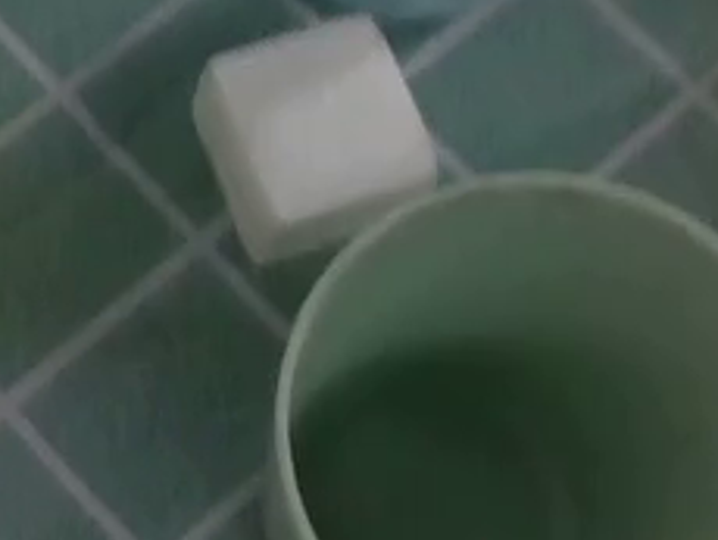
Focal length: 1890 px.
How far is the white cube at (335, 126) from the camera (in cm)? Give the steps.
Real size ~ 3.8 cm
Edge pixels: (216, 174), (411, 96)
Size in pixels = sqrt((411 - 216)**2 + (174 - 96)**2) = 210 px
Distance from the camera = focal length * real size / size in pixels = 1890 * 3.8 / 210 = 34.2 cm
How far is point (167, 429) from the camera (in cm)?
34.6
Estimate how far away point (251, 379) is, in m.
0.351
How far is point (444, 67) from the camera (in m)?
0.381
